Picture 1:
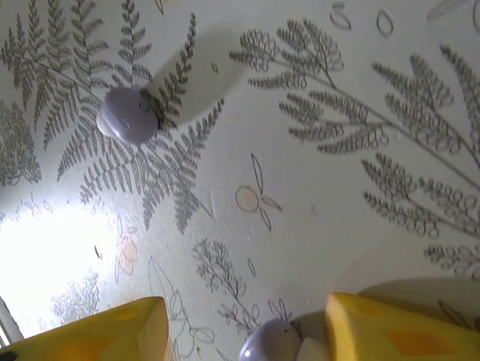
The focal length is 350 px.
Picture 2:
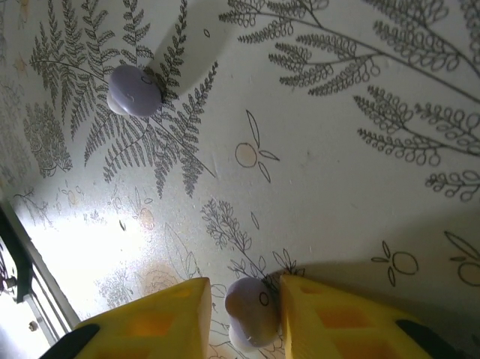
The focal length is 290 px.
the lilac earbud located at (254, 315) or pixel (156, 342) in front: Pixel (156, 342).
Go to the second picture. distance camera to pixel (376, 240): 0.073 m.
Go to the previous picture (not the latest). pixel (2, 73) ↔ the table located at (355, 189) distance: 0.203 m.
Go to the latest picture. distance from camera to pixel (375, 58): 0.065 m.
